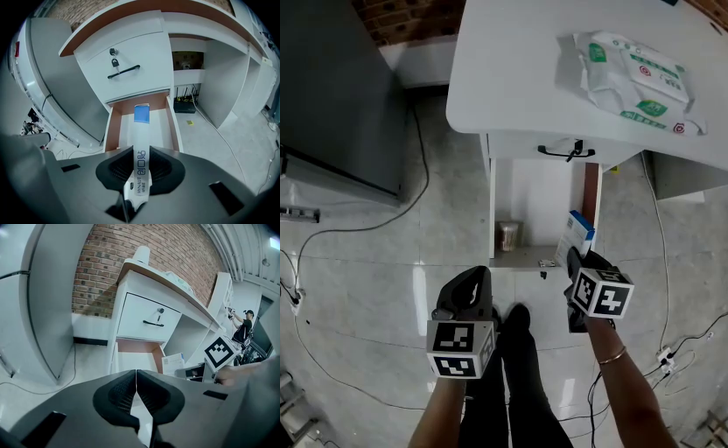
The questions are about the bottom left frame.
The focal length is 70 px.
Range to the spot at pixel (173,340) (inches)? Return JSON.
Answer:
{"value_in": 42.7}
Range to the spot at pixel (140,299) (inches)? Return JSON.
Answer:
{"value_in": 11.1}
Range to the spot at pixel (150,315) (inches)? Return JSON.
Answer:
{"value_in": 13.2}
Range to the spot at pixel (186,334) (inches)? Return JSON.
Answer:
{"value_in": 35.3}
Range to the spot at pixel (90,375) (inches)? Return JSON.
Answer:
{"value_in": 22.5}
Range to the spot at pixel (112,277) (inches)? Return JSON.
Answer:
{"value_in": 24.1}
